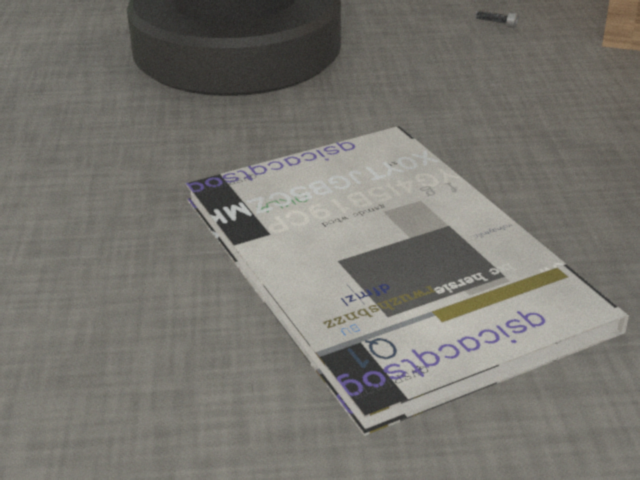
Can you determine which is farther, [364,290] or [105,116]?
[105,116]

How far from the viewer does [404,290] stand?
403 millimetres

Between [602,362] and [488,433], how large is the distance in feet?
0.199

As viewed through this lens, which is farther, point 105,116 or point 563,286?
point 105,116

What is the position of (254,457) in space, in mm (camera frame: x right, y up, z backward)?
(-23, -75, -345)

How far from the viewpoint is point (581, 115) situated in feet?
1.781

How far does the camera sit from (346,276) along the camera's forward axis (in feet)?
1.350

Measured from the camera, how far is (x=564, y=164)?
501mm

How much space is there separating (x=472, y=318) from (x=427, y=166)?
0.114 metres

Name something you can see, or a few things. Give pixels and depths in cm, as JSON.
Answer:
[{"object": "book", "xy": [398, 275], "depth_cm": 41.2}]

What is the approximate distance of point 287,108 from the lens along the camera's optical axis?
55.3 centimetres

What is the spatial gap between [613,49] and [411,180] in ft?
0.701

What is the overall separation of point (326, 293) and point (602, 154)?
0.188 metres

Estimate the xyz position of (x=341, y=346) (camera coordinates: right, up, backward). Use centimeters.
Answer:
(0.8, -4.0, -37.6)

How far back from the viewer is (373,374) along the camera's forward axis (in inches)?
14.31

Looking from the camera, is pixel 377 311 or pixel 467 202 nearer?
pixel 377 311

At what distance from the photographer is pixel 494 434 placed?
0.352 m

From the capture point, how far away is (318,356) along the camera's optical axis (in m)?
0.372
